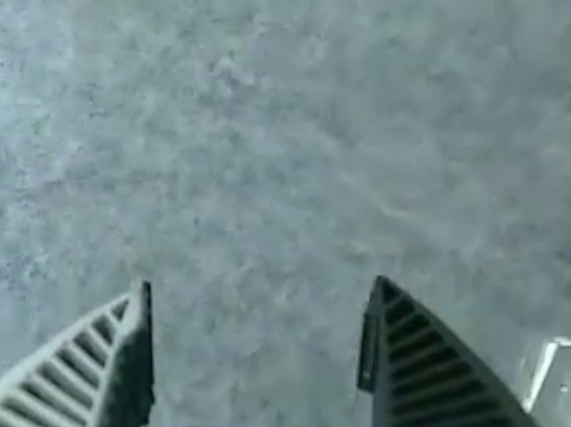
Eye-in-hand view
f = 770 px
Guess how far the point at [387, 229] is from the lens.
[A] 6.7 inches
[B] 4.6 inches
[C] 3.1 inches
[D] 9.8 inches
D
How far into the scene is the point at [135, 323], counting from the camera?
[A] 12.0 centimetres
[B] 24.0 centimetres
A
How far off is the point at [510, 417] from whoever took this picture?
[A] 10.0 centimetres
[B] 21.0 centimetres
A
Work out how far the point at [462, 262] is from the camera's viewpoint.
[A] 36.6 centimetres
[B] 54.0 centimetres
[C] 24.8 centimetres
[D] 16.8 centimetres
C
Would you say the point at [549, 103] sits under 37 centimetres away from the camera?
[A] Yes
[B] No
A
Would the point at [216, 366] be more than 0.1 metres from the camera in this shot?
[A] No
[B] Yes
B
